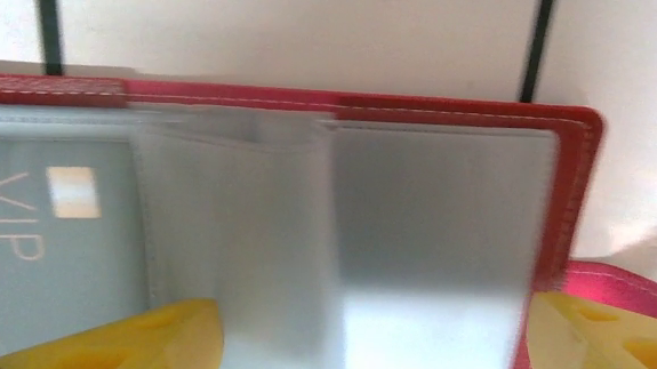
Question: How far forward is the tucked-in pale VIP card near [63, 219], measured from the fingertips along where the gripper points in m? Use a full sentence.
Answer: The remaining forward travel before the fingers are even with the tucked-in pale VIP card near [63, 219] is 0.011 m.

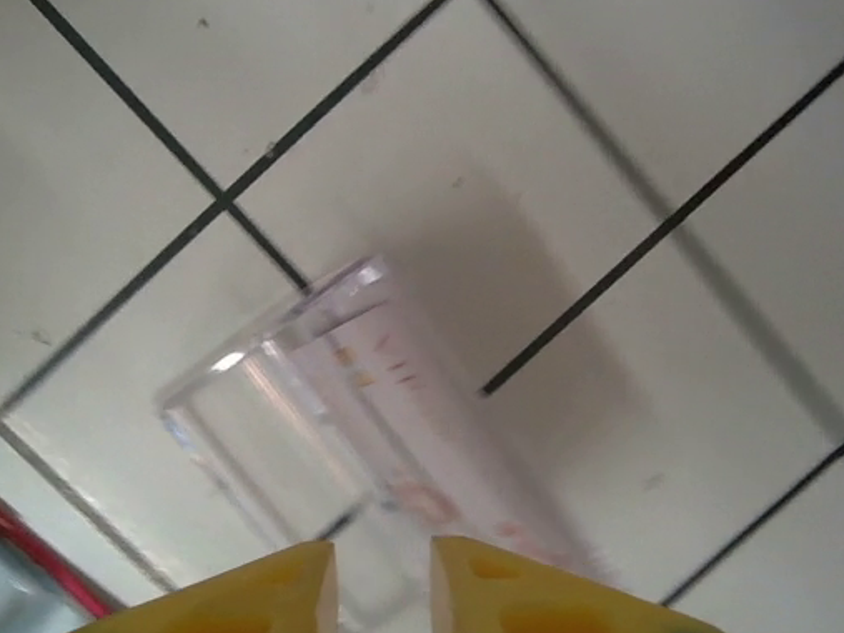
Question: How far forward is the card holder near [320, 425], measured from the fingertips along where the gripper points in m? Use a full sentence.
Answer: The remaining forward travel before the fingers are even with the card holder near [320, 425] is 0.105 m.

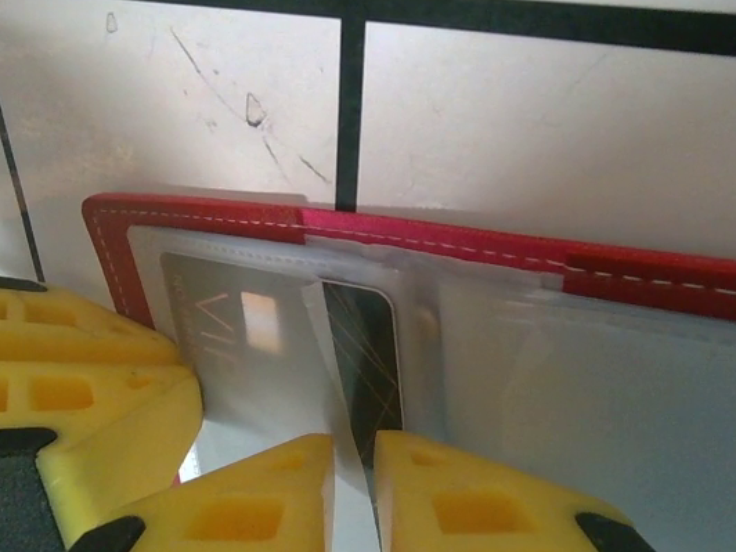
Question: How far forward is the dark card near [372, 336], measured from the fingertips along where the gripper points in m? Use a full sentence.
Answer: The remaining forward travel before the fingers are even with the dark card near [372, 336] is 0.008 m.

